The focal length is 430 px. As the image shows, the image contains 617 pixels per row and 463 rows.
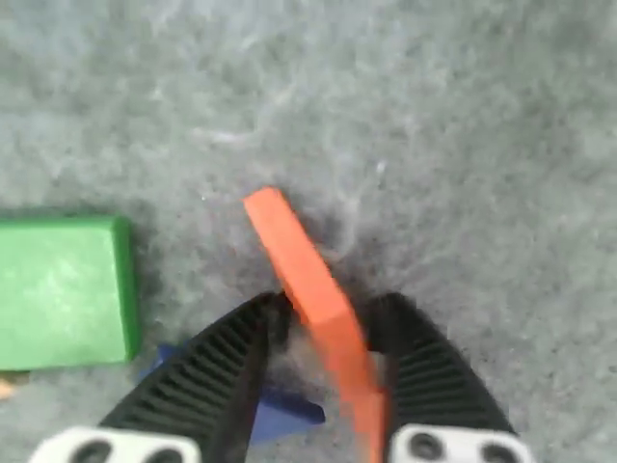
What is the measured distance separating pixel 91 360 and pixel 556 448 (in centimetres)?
14.4

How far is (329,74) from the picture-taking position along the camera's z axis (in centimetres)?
10.5

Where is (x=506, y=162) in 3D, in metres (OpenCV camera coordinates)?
(0.050, -0.018, 0.116)

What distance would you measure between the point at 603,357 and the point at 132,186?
14.6 centimetres

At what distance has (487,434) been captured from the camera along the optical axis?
76 millimetres

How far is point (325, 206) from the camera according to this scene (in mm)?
112

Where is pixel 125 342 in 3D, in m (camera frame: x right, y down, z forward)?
(-0.046, 0.027, 0.105)

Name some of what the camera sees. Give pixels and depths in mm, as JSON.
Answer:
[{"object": "orange pc", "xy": [297, 253], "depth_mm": 106}]

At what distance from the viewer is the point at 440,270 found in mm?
121

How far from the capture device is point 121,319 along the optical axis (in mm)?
104

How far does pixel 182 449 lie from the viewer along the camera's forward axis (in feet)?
0.236

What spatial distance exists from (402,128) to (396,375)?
60mm

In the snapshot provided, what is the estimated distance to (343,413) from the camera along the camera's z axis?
0.129 meters

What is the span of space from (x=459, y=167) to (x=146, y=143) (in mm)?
79

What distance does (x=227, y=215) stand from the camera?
0.110 meters

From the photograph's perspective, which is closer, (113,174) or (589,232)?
(113,174)

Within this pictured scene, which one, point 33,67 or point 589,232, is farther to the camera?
point 589,232
